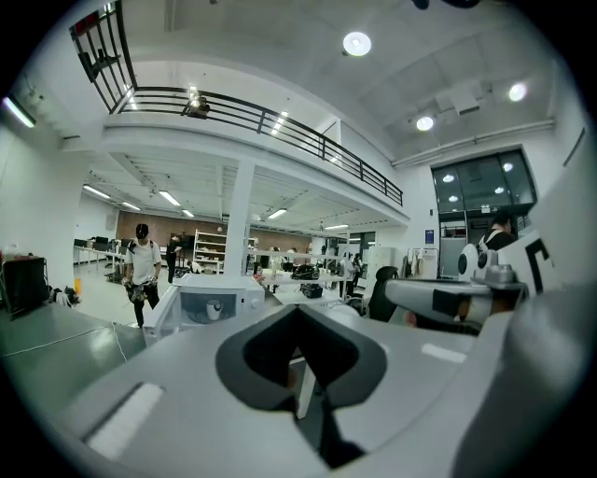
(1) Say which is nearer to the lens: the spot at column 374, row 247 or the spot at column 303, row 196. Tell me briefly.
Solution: The spot at column 303, row 196, it seems.
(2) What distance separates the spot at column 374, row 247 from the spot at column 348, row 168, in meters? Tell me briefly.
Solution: The distance is about 3.23 metres.
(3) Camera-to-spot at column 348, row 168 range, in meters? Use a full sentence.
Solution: The camera is 2.95 metres from the spot at column 348, row 168.
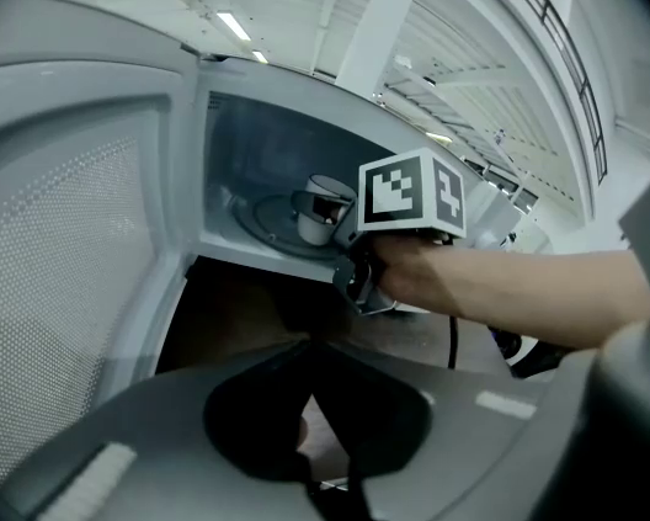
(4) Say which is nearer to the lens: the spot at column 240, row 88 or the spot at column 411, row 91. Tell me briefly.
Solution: The spot at column 240, row 88, it seems.
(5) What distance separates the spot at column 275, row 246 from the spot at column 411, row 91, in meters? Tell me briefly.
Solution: The distance is about 1.76 metres.
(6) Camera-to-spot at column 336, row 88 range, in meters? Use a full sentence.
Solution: The camera is 0.12 metres from the spot at column 336, row 88.
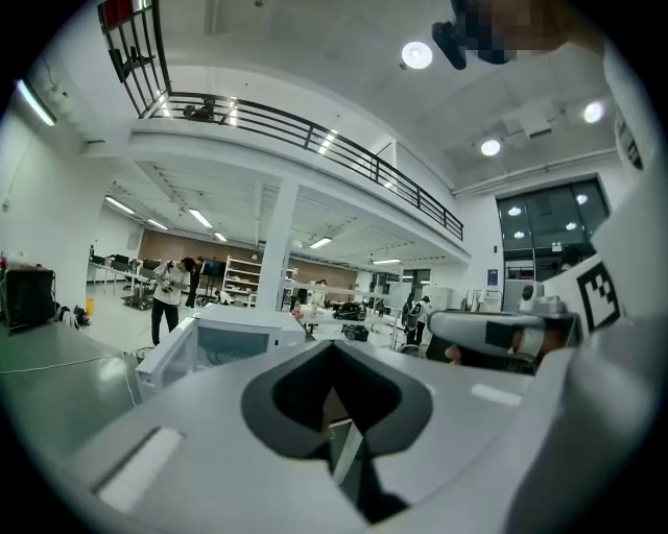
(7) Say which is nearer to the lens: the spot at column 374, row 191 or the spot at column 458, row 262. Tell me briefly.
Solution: The spot at column 374, row 191, it seems.
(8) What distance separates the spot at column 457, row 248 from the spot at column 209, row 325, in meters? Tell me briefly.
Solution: The distance is about 4.90 metres.
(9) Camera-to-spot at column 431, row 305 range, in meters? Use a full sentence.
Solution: The camera is 4.40 metres from the spot at column 431, row 305.
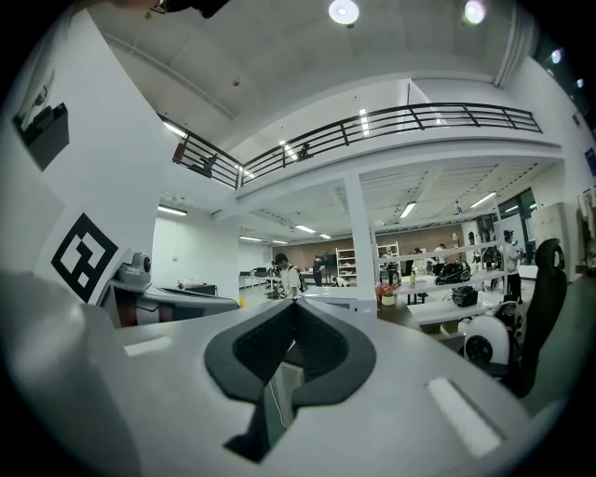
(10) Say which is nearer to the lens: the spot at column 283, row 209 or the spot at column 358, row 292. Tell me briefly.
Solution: The spot at column 358, row 292, it seems.
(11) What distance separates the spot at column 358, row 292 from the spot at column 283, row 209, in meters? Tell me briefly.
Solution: The distance is about 3.09 metres.
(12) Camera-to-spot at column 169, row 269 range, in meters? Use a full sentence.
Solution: The camera is 2.41 metres from the spot at column 169, row 269.
